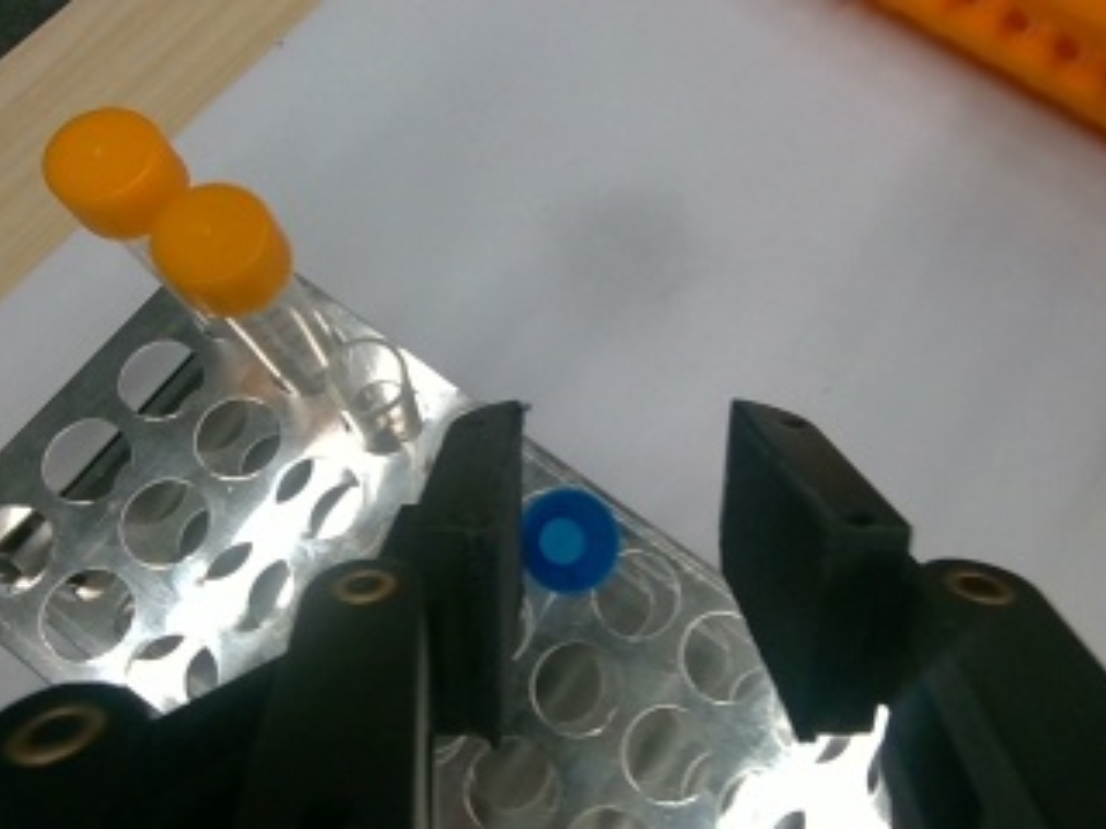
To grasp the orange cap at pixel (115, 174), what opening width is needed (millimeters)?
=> About 22 millimeters
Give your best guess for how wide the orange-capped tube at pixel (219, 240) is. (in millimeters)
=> About 17 millimeters
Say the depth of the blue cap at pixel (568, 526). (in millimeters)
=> About 99 millimeters
